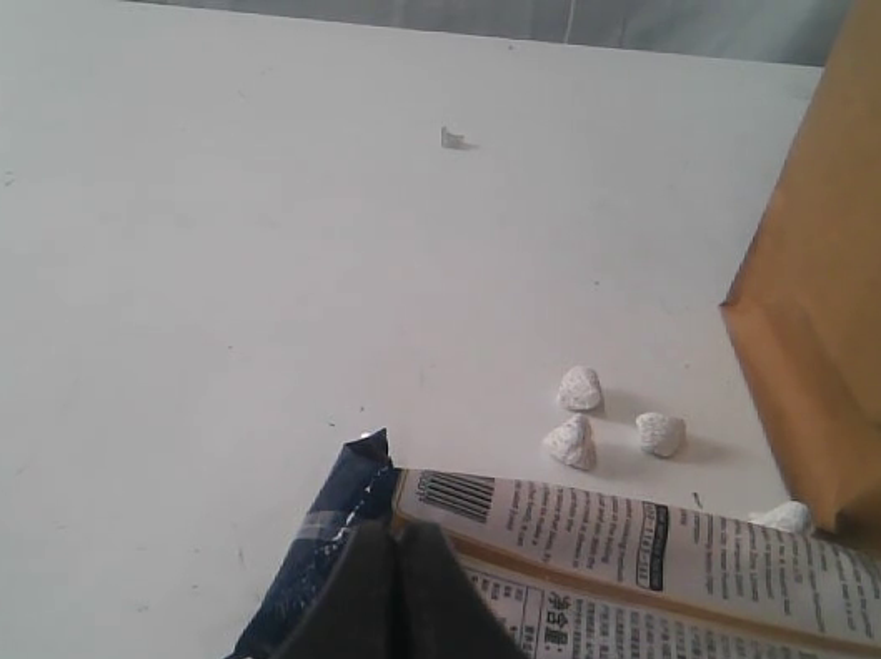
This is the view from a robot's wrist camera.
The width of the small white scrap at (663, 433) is 1.7 centimeters.
